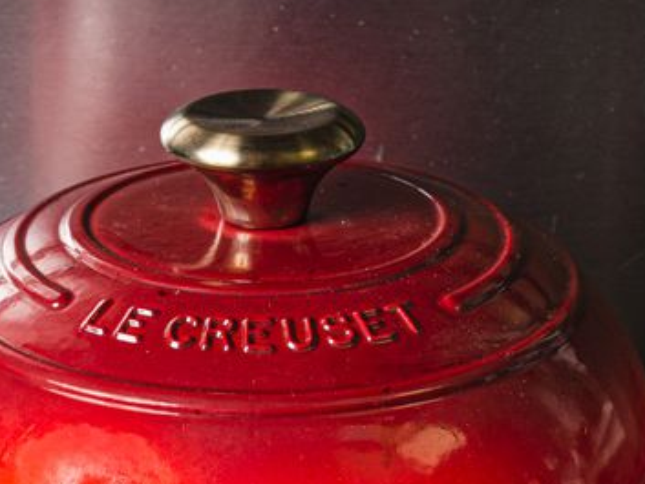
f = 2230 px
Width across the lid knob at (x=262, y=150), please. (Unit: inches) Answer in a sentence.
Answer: That'd be about 2.2 in.
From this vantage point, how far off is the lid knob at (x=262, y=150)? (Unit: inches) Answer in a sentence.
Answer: The lid knob at (x=262, y=150) sits about 24.4 in away.
